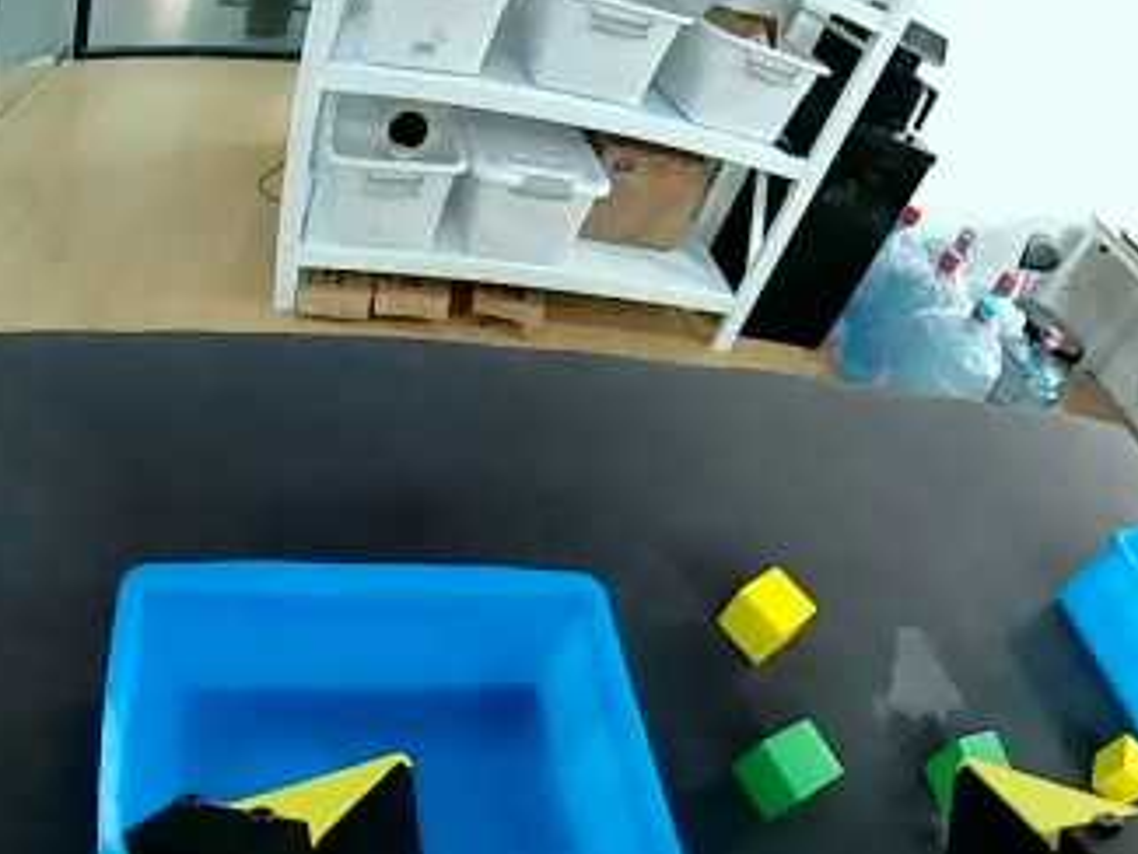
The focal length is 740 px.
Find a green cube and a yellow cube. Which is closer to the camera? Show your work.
Green cube: pixel (793, 764), depth ≈ 29.4 cm
Yellow cube: pixel (768, 610), depth ≈ 34.8 cm
Comparison: 29.4 < 34.8
Closer: green cube
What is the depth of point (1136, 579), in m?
0.44
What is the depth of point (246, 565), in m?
0.21
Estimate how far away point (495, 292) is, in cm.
160.5
